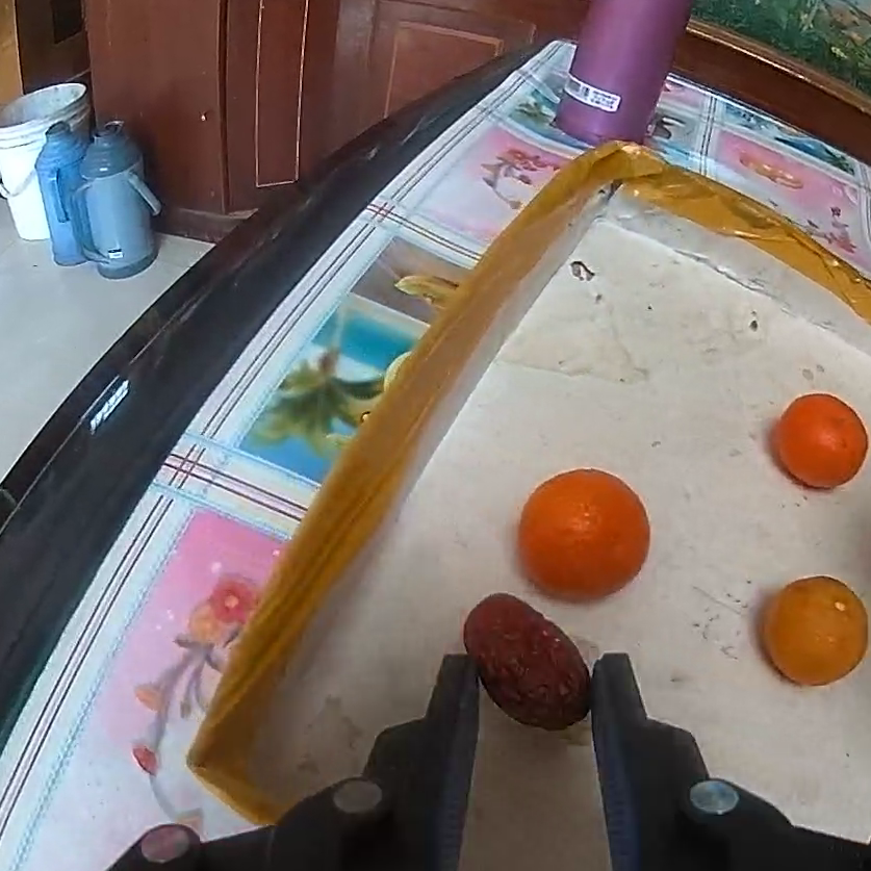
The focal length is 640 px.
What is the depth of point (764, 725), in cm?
17.1
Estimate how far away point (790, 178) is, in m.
0.421
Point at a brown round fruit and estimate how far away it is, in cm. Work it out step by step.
Position in the image: (532, 667)
Opposite edges: (479, 601), (571, 723)
Size in pixels = √((571 - 479)² + (723 - 601)²) = 153 px
Real size ≈ 3.1 cm
Depth = focal length · real size / size in pixels = 640 · 3.1 / 153 = 13.0 cm
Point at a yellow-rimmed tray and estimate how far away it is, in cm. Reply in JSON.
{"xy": [636, 329], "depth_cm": 25.3}
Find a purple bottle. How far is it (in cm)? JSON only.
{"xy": [619, 85], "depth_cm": 33.6}
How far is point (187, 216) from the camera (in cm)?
126.9
